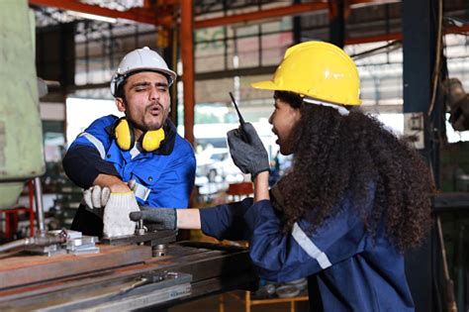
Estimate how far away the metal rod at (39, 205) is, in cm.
263.3
